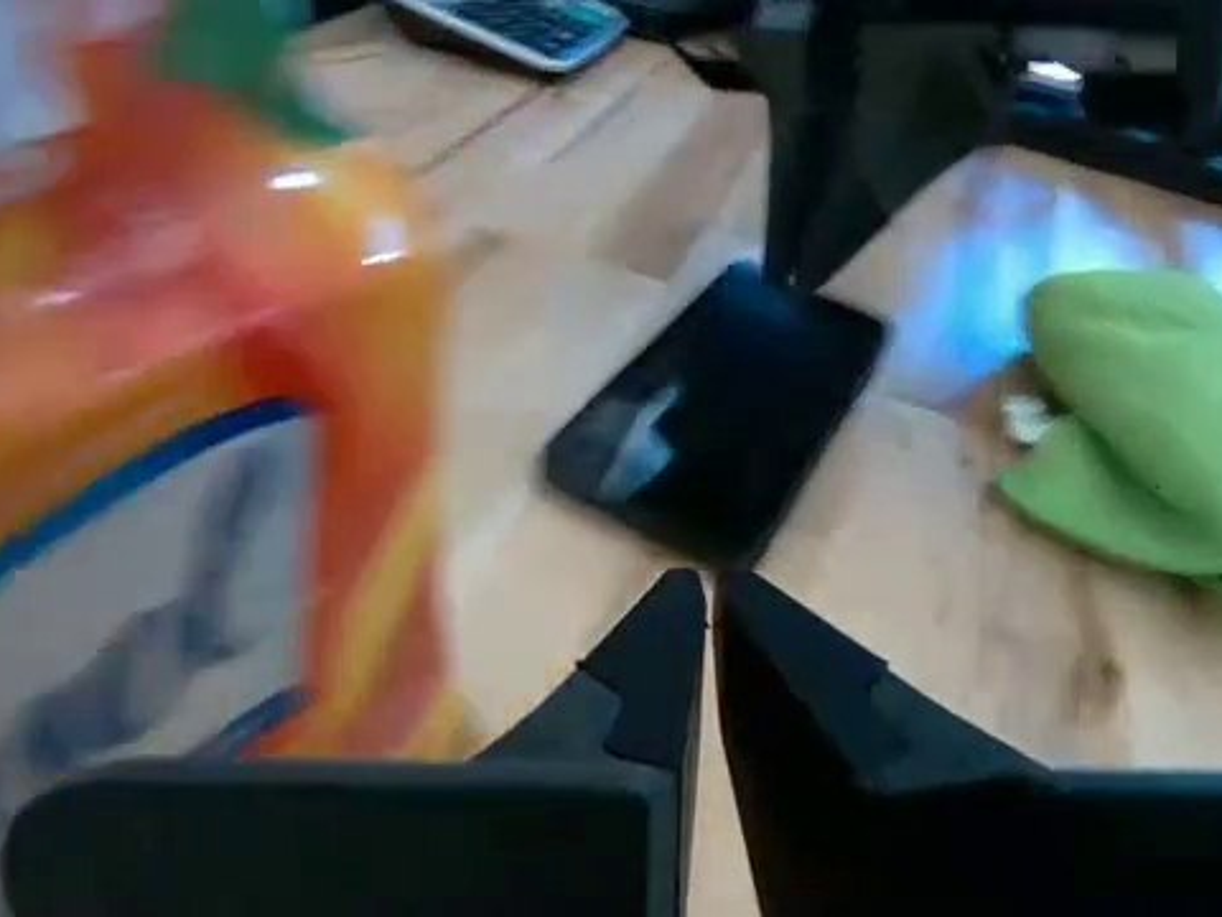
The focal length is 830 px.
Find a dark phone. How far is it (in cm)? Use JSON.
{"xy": [686, 454], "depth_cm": 27.2}
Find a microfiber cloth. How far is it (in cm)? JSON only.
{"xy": [1205, 472], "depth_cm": 26.1}
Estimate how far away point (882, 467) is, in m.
0.288
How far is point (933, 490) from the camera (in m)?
0.284
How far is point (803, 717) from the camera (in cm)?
6.7
